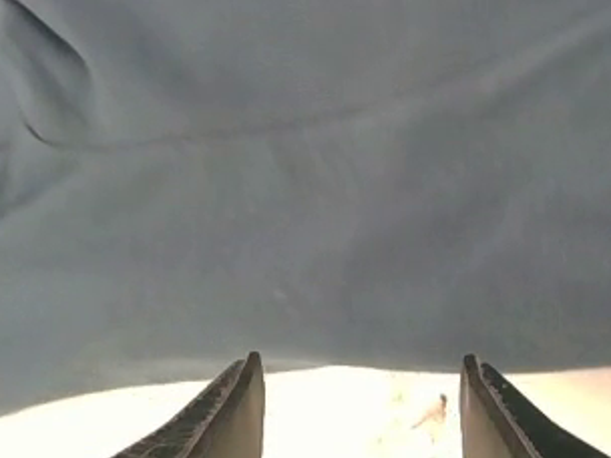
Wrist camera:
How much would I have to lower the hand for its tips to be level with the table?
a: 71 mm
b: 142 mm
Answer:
a
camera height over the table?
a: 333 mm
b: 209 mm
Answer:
b
